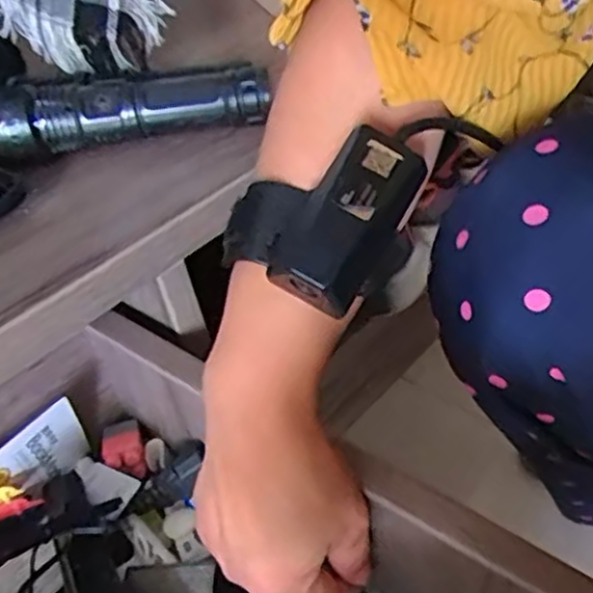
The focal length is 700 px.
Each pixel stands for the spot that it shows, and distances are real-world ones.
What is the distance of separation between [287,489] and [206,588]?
0.399ft

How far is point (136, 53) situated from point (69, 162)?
95 mm

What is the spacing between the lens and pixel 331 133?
30.4 cm

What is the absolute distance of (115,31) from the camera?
18.62 inches

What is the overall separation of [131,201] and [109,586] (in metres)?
0.219

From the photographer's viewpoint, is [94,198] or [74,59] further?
[74,59]

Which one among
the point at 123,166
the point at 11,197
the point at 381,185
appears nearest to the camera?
the point at 381,185

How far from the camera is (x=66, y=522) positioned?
0.384 m

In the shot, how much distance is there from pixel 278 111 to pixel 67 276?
0.128m

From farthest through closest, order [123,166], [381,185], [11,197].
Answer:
1. [123,166]
2. [11,197]
3. [381,185]

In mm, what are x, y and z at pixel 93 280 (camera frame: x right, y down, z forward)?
(-96, -6, 354)

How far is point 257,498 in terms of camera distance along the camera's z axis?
28.9 cm

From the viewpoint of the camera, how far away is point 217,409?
0.972ft

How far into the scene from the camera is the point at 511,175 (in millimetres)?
267

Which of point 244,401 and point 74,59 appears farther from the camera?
point 74,59

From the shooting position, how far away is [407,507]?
305mm

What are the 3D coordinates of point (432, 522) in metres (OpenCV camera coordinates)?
(0.060, 0.100, 0.298)

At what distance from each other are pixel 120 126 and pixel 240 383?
0.221 meters

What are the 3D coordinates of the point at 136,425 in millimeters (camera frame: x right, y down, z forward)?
(-105, 88, 483)

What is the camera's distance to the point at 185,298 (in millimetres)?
429

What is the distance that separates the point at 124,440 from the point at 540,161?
12.70 inches

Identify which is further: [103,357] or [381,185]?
[103,357]

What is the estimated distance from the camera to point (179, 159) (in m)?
0.440
